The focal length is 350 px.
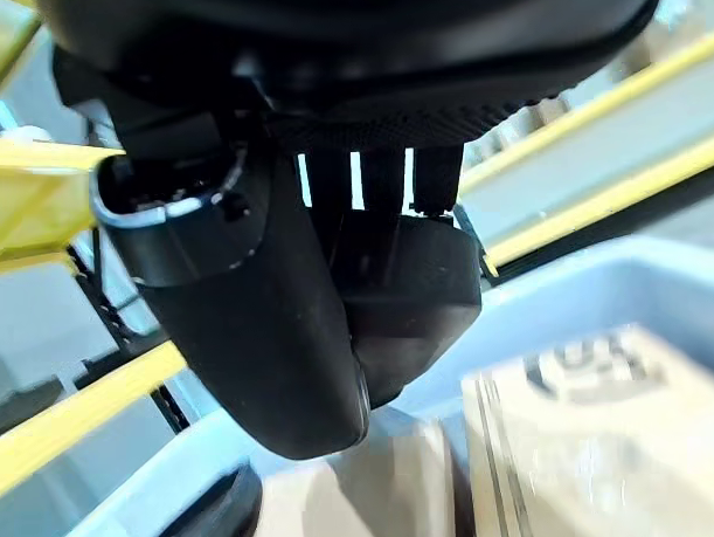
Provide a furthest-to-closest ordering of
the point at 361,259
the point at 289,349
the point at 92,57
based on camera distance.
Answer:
the point at 361,259 > the point at 289,349 > the point at 92,57

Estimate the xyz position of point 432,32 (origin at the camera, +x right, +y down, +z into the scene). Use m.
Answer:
(0.011, -0.033, 0.050)

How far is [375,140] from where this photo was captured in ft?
0.233

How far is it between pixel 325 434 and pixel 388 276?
49mm

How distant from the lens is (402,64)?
0.055 metres

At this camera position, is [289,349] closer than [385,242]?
Yes

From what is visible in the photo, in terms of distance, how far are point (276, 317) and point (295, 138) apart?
34 millimetres

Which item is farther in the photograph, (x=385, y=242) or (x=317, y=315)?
(x=385, y=242)

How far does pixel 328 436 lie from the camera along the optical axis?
0.090 meters

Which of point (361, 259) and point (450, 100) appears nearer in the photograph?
point (450, 100)

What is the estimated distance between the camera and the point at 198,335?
0.065 m

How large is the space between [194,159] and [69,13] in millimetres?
23

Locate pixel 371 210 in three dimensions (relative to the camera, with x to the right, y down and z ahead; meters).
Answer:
(0.005, -0.022, 0.135)

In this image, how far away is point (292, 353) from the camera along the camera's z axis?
0.073m

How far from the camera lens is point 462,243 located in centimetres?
12.4

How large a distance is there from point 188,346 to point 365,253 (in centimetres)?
6.4

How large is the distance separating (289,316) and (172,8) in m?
0.050

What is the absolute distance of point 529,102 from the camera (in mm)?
65

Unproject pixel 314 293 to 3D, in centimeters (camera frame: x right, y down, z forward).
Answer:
(-0.9, 0.5, 7.4)

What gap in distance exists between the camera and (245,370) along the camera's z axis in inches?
2.80

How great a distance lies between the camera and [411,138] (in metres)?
0.074

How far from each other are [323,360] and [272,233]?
3.2 centimetres

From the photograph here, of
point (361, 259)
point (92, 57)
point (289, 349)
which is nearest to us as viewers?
point (92, 57)
